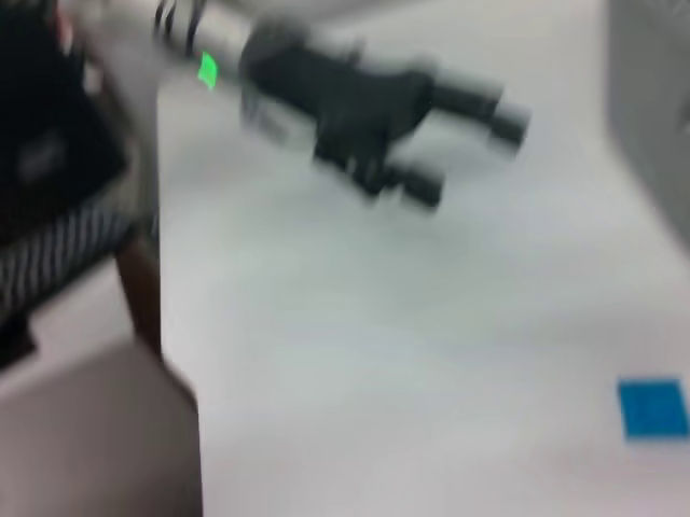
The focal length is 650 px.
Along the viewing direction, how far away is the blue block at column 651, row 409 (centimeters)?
Roughly 34.4 centimetres from the viewpoint.
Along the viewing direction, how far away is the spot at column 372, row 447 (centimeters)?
Roughly 36.5 centimetres from the viewpoint.
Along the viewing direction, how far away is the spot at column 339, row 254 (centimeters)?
Roughly 47.0 centimetres from the viewpoint.
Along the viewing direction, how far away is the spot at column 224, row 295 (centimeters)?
Roughly 46.8 centimetres from the viewpoint.
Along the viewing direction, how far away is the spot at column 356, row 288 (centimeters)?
Roughly 44.5 centimetres from the viewpoint.
